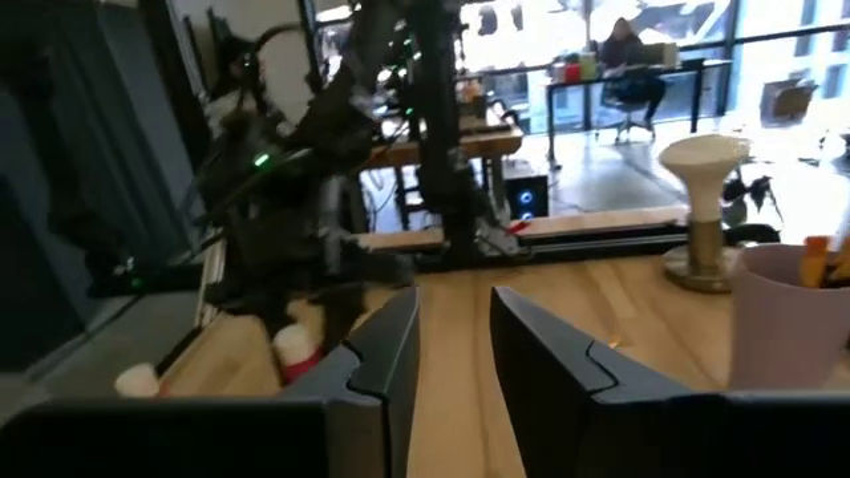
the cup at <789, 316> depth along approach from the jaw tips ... 16.8 centimeters
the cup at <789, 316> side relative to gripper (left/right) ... Right
